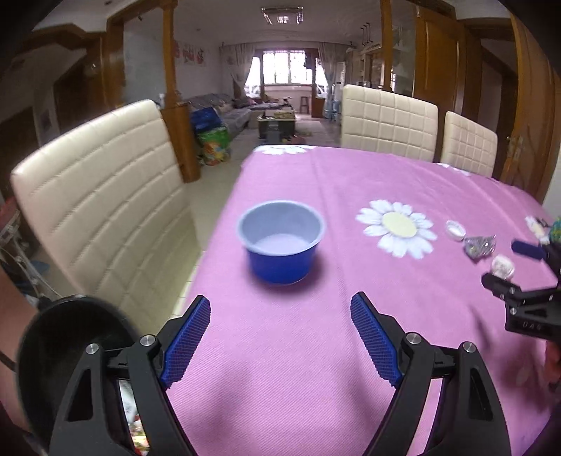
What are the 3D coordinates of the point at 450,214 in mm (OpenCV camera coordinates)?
(322, -45, 314)

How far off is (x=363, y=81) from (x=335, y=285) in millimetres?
4815

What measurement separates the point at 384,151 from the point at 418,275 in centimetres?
64.2

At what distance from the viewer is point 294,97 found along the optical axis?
191.99 inches

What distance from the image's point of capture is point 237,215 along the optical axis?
0.310 m

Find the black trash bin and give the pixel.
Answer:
(70,350)

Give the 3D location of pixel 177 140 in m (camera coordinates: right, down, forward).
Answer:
(-1.054, -0.995, 1.855)

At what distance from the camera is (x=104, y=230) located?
28.7cm

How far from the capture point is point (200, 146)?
7.877 ft

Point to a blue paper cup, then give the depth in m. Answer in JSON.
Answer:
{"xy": [280, 241], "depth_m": 0.248}

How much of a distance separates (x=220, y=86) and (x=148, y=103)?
5.444 metres

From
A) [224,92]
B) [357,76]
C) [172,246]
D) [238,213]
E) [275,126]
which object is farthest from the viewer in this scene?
[224,92]

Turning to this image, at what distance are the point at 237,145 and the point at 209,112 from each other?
2.881 ft

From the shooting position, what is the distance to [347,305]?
0.637 feet

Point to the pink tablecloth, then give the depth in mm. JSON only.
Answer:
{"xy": [333, 350], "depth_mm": 160}

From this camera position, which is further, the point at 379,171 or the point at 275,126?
the point at 275,126

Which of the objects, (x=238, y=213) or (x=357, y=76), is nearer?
(x=238, y=213)

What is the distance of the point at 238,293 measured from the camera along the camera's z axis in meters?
0.209

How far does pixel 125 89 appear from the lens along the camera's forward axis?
1518 millimetres

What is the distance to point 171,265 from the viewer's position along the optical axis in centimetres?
51.7
